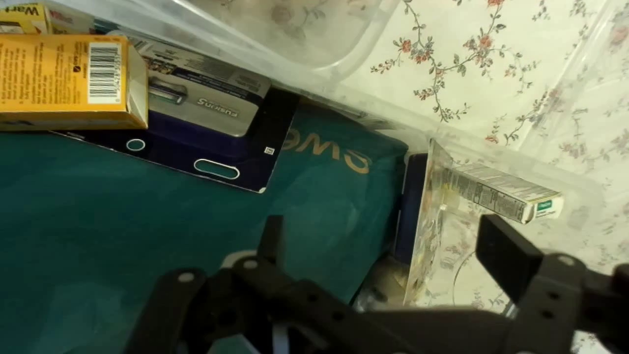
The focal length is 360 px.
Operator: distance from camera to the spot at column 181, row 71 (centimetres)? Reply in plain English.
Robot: In camera coordinates, the spot at column 181, row 71 has a depth of 28.4 centimetres.
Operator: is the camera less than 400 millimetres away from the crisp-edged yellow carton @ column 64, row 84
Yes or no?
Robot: yes
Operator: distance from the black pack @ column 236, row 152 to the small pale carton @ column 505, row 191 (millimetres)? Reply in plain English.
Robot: From the black pack @ column 236, row 152 to the small pale carton @ column 505, row 191 it is 240 millimetres.
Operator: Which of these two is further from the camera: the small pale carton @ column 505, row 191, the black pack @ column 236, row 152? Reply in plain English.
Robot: Of the small pale carton @ column 505, row 191 and the black pack @ column 236, row 152, the more remote from the camera is the small pale carton.
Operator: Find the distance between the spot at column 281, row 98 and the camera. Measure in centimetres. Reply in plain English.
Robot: The spot at column 281, row 98 has a depth from the camera of 31.5 centimetres.
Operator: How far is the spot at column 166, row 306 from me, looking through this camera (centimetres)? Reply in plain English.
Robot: From where the picture was taken, the spot at column 166, row 306 is about 9.3 centimetres away.
